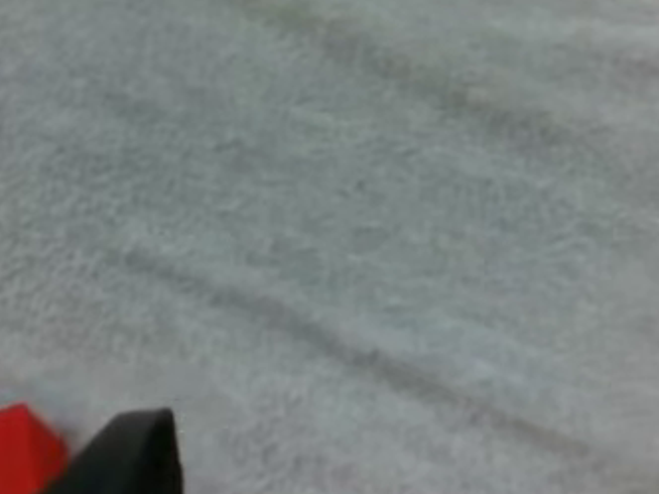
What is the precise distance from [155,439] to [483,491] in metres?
0.297

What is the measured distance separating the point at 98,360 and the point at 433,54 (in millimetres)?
182

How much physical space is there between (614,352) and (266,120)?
0.553 ft

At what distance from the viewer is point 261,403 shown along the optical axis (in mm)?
439

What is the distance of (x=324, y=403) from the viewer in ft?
1.428

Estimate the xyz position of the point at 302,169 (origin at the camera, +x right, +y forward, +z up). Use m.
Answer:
(-0.011, 0.480, 0.031)

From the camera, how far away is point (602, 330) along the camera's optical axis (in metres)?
0.430

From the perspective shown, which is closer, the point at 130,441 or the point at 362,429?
the point at 130,441

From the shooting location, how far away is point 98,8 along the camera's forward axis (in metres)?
0.532

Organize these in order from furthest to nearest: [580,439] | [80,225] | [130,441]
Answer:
1. [80,225]
2. [580,439]
3. [130,441]

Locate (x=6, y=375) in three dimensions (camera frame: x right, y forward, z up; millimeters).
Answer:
(-121, 460, -48)

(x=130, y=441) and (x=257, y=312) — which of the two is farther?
(x=257, y=312)

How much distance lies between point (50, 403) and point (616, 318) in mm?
209

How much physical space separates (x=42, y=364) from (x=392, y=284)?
135 millimetres

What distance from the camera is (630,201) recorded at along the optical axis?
45.1 centimetres

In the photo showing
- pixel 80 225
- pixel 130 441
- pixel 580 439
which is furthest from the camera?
pixel 80 225

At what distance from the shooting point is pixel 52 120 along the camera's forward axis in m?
0.509

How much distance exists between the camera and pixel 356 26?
0.507 m

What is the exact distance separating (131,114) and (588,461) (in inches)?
9.17

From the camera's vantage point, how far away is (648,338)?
42.6cm

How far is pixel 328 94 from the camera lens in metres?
0.494

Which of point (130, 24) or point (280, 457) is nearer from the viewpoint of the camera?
point (280, 457)

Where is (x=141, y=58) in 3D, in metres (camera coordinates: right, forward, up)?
(-0.080, 0.517, 0.080)
